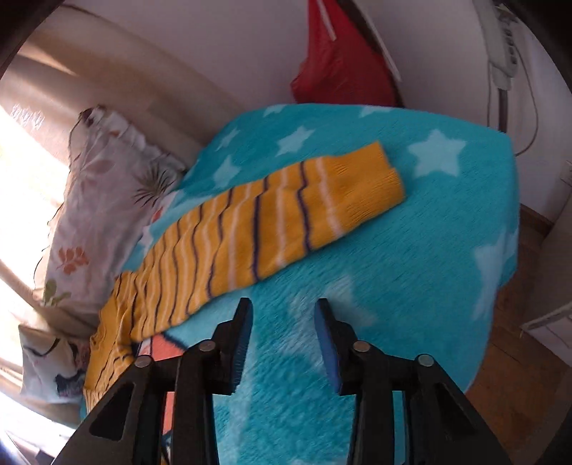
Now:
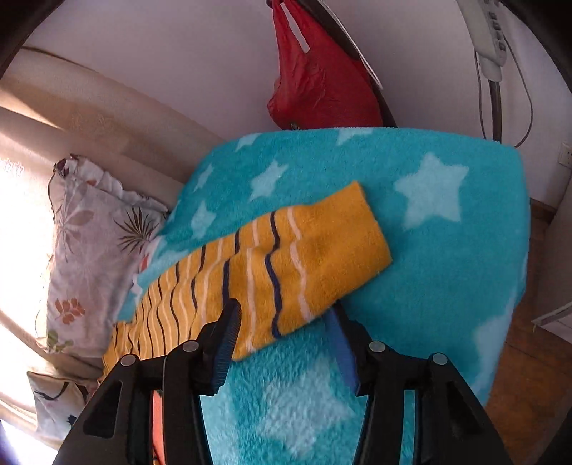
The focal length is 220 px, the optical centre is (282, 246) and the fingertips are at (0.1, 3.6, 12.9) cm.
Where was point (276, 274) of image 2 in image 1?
[305, 205]
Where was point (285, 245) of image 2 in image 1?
[314, 184]
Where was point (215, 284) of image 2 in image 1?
[246, 212]
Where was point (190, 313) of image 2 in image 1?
[213, 244]
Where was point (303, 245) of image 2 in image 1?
[331, 184]
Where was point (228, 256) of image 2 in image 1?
[258, 193]
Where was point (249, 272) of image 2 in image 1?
[279, 204]
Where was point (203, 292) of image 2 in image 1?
[232, 221]
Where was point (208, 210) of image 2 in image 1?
[233, 164]
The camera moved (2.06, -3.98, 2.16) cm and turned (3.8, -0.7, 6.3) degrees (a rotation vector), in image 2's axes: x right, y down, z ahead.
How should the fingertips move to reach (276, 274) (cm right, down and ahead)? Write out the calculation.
Match in image 1: (305, 205)
Lens distortion: small
Corrected for the turn = (305, 205) rotated by (-3.8, 0.7, -6.3) degrees = (304, 217)
Shift in y = 217 − 274 = -57 px
Pixels from centre = 217 − 246 = -29 px
Depth = (focal length × move down − pixels from centre × move ahead) / shift = (220 × (-3.98) − (-29) × 2.16) / (-57) = (-875.6 − (-62.64)) / (-57) = -812.96 / (-57) = 14.3 cm
Right of the camera = (x − centre x) × depth / focal length = (276 − 282) × 14.3 / 220 = -0.4 cm
Down from the camera = (y − centre y) × depth / focal length = (274 − 246) × 14.3 / 220 = 1.8 cm
From the fingertips = (right, down, depth) − fingertips = (-0.4, 1.8, 14.3) − (0.1, 3.6, 12.9) = (-0.5, -1.8, 1.4) cm
Would the fingertips close on that exact spot? no
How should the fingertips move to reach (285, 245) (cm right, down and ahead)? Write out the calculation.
Match in image 1: (314, 184)
Lens distortion: small
Corrected for the turn = (314, 184) rotated by (-3.8, 0.7, -6.3) degrees = (310, 196)
Shift in y = 196 − 245 = -49 px
Pixels from centre = 196 − 246 = -50 px
Depth = (focal length × move down − pixels from centre × move ahead) / shift = (220 × (-3.98) − (-50) × 2.16) / (-49) = (-875.6 − (-108)) / (-49) = -767.6 / (-49) = 15.7 cm
Right of the camera = (x − centre x) × depth / focal length = (285 − 282) × 15.7 / 220 = 0.2 cm
Down from the camera = (y − centre y) × depth / focal length = (245 − 246) × 15.7 / 220 = -0.1 cm
From the fingertips = (right, down, depth) − fingertips = (0.2, -0.1, 15.7) − (0.1, 3.6, 12.9) = (0.1, -3.7, 2.8) cm
Would the fingertips close on that exact spot? no
